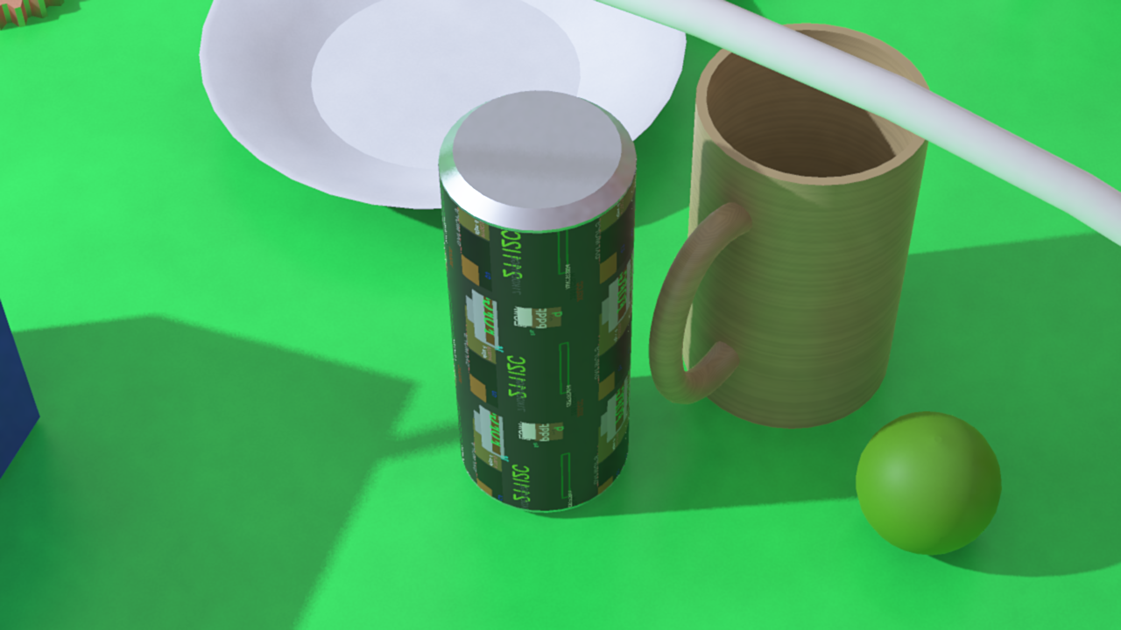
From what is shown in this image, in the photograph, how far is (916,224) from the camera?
69.1cm

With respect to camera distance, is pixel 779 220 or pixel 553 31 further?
pixel 553 31

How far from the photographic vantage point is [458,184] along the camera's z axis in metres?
0.520

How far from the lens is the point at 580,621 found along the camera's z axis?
0.586 metres

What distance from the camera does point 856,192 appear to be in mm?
553

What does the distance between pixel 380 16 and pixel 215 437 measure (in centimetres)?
20.4

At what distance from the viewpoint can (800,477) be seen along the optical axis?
24.42 inches

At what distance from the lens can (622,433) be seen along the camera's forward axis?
0.602 m

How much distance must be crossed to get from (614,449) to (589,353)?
55 millimetres

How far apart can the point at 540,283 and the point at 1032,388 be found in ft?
0.651

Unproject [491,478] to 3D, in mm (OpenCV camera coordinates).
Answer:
(-21, 50, 603)

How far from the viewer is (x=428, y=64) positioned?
0.742 metres

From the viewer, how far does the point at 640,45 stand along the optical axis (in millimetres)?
731

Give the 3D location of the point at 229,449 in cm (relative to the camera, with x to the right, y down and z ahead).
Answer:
(-10.5, 4.3, 62.9)

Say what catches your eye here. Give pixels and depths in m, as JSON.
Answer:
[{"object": "can", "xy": [540, 295], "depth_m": 0.531}, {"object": "ball", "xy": [928, 483], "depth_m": 0.571}]

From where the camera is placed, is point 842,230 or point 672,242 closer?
point 842,230

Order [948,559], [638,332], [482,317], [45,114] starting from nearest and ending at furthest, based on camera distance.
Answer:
1. [482,317]
2. [948,559]
3. [638,332]
4. [45,114]

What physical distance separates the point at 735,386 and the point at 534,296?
4.57 inches
